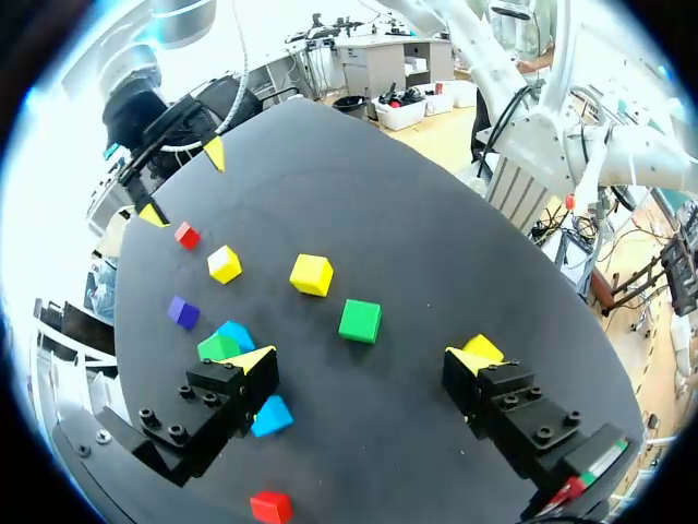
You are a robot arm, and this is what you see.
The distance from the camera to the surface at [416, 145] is 148 centimetres.
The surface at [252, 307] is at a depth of 24 centimetres.
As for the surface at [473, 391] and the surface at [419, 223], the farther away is the surface at [419, 223].
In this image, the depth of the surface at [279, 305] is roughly 24 centimetres.
